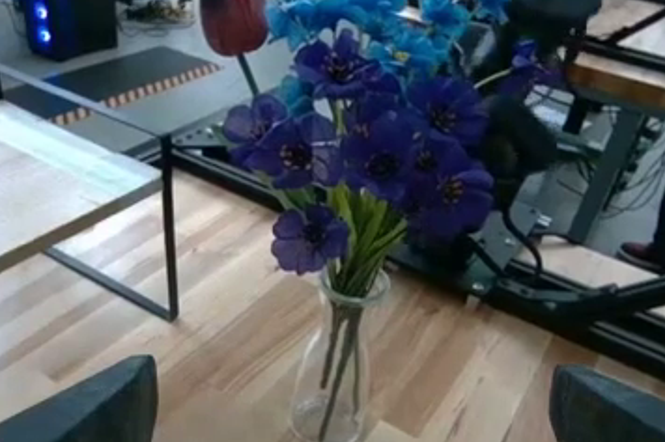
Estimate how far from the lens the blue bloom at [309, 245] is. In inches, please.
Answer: 10.9
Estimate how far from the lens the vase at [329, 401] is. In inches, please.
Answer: 17.7
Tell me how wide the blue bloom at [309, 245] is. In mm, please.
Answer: 36
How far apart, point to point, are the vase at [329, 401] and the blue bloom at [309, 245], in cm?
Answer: 20.2
